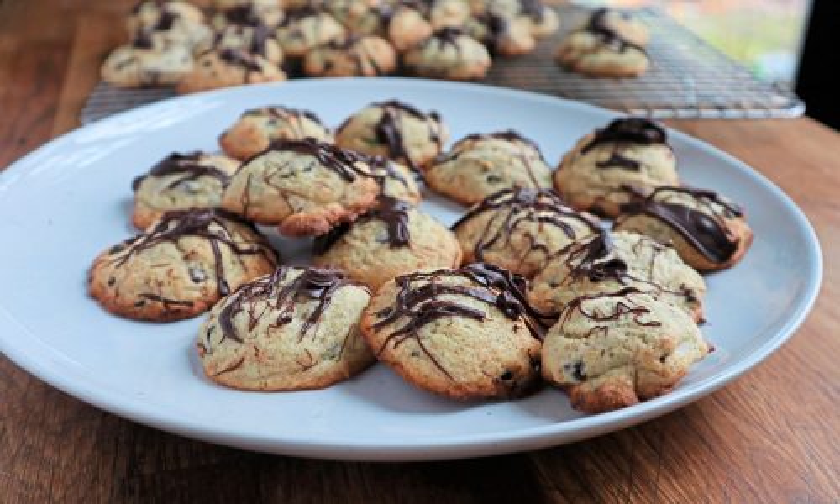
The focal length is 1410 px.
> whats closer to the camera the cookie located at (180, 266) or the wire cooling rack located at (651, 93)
the cookie
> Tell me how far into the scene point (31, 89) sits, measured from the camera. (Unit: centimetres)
75.5 centimetres
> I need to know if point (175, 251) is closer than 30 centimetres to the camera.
no
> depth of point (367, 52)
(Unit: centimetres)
75.0 centimetres
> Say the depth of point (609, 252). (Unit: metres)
0.475 metres
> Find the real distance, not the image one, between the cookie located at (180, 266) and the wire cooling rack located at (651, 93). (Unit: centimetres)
31.4 centimetres
